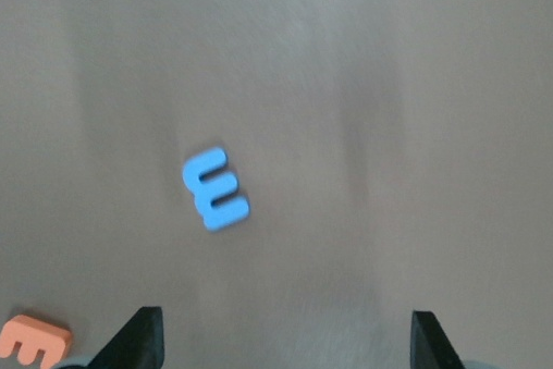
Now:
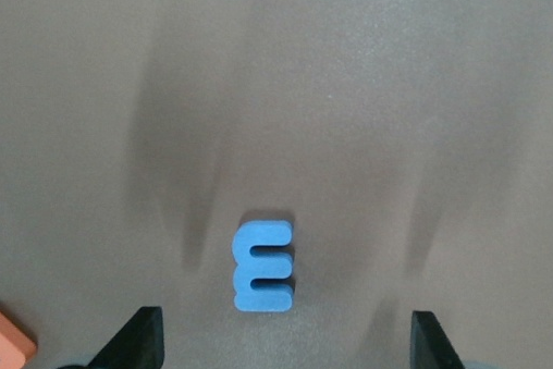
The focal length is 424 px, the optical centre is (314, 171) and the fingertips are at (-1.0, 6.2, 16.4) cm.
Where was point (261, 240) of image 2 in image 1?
[206, 167]
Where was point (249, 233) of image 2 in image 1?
[195, 165]
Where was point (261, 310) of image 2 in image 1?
[227, 224]
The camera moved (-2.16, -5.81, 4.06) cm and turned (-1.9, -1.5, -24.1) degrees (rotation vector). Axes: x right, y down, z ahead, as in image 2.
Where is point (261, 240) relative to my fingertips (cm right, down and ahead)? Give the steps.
Match in image 1: (206, 167)
Lens distortion: small
Without the rotation = (206, 167) rotated by (1.9, 1.5, 24.1) degrees = (231, 112)
Parallax in y = 112 - 240 = -128 px
Pixels from centre = 112 - 171 = -59 px
Depth = (focal length * move down - pixels from centre * move ahead) / parallax = (424 * (-5.81) - (-59) * 4.06) / (-128) = (-2463.44 - (-239.54)) / (-128) = -2223.9 / (-128) = 17.4 cm
Right of the camera = (x - centre x) * depth / focal length = (261 - 314) * 17.4 / 424 = -2.2 cm
Down from the camera = (y - centre y) * depth / focal length = (240 - 171) * 17.4 / 424 = 2.8 cm
Offset = (right, down, depth) - fingertips = (-2.2, 2.8, 17.4) - (-1.0, 6.2, 16.4) = (-1.2, -3.4, 1.0) cm
Between the fingers? no
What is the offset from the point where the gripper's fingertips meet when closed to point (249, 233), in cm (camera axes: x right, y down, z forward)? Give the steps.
Match in image 1: (195, 165)
Lens distortion: small
Without the rotation = (195, 165) rotated by (1.9, 1.5, 24.1) degrees = (222, 106)
Parallax in y = 106 - 233 = -127 px
Pixels from centre = 106 - 171 = -65 px
Depth = (focal length * move down - pixels from centre * move ahead) / parallax = (424 * (-5.81) - (-65) * 4.06) / (-127) = (-2463.44 - (-263.9)) / (-127) = -2199.54 / (-127) = 17.3 cm
Right of the camera = (x - centre x) * depth / focal length = (249 - 314) * 17.3 / 424 = -2.7 cm
Down from the camera = (y - centre y) * depth / focal length = (233 - 171) * 17.3 / 424 = 2.5 cm
Offset = (right, down, depth) - fingertips = (-2.7, 2.5, 17.3) - (-1.0, 6.2, 16.4) = (-1.7, -3.7, 0.9) cm
Between the fingers? no
